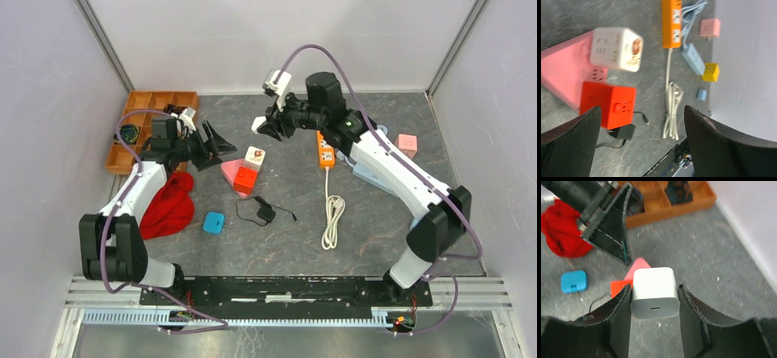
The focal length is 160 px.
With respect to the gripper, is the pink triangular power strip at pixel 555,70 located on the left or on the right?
left
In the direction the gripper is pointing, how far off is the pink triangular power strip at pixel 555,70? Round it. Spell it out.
six centimetres
